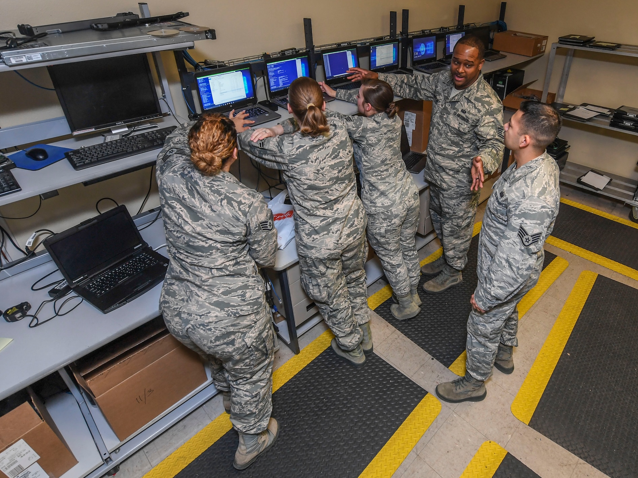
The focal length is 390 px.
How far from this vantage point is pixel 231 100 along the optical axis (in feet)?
8.30

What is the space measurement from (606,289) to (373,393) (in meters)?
1.94

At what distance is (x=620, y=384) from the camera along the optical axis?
7.15ft

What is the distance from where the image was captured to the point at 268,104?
8.70ft

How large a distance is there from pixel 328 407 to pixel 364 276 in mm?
762

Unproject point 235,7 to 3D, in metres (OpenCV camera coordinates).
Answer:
(-0.54, -1.51, 2.55)

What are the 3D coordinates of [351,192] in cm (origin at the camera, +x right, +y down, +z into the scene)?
(17, -24, 201)

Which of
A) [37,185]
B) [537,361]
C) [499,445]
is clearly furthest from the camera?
[537,361]

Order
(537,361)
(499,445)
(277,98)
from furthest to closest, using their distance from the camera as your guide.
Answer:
(277,98)
(537,361)
(499,445)

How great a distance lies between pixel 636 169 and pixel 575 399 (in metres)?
2.81

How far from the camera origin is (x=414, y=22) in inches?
146

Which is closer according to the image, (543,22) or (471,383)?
(471,383)

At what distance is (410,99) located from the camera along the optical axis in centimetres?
319

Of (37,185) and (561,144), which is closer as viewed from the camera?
(37,185)

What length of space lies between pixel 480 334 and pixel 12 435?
2.04 meters

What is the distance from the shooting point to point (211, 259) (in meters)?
1.55

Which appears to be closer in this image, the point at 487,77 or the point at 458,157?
the point at 458,157

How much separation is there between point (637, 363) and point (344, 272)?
6.04 ft

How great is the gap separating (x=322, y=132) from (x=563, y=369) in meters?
1.98

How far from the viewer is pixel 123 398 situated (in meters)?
1.83

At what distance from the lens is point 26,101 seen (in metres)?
2.01

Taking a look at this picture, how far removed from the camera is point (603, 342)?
242 cm

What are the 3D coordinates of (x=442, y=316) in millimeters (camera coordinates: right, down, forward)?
(848, 533, 2658)
